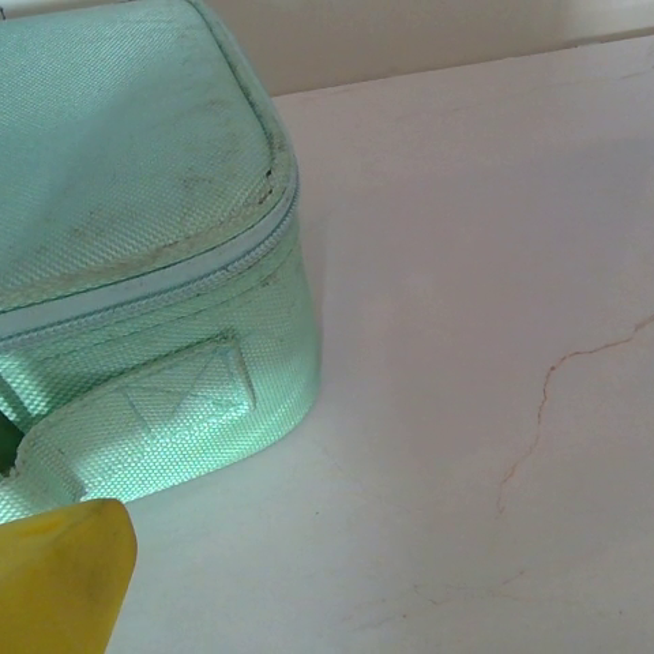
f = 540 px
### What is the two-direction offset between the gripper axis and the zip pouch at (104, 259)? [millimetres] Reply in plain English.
The alignment correction needed for the zip pouch at (104, 259) in the gripper frame is 66 millimetres left and 34 millimetres up.

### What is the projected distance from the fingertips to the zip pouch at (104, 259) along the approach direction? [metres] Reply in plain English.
The along-axis distance from the fingertips to the zip pouch at (104, 259) works out to 0.044 metres.

